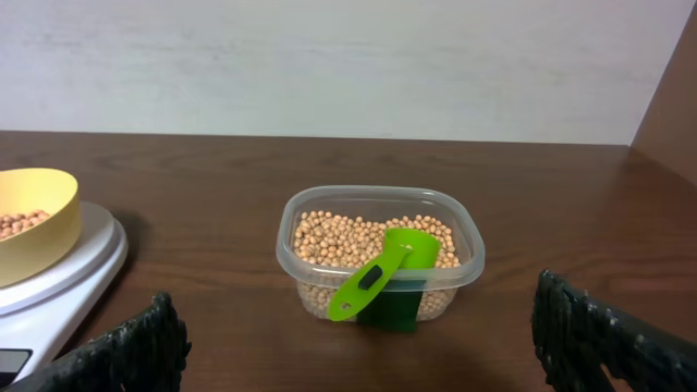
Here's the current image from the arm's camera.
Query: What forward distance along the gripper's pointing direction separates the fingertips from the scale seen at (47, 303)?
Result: About 0.135m.
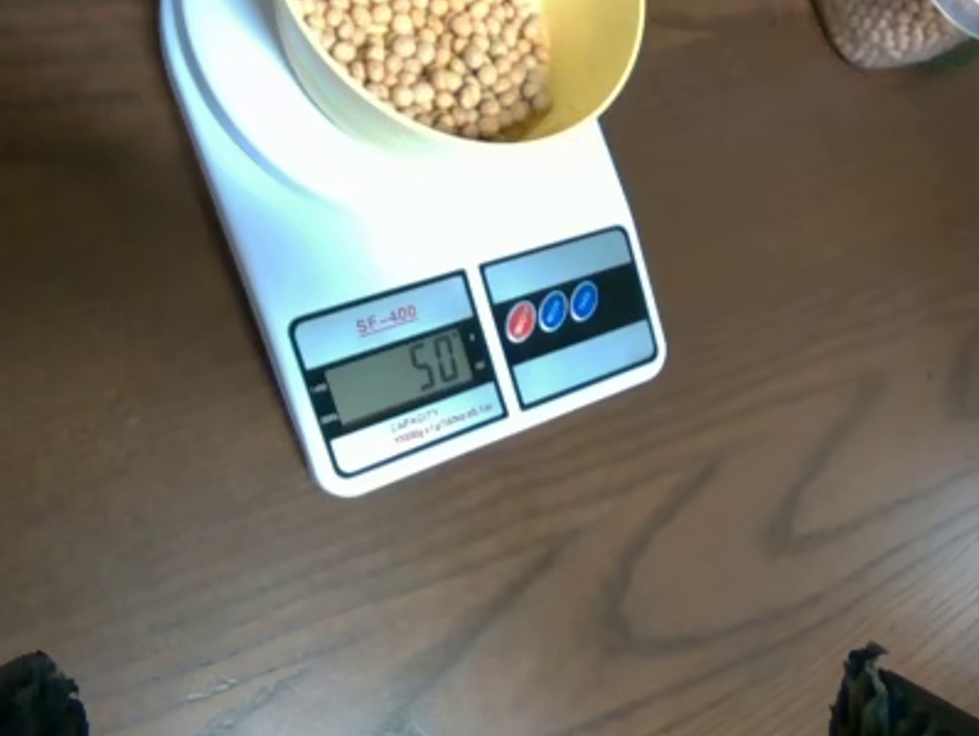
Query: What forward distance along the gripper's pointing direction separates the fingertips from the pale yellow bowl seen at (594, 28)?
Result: About 0.225m.
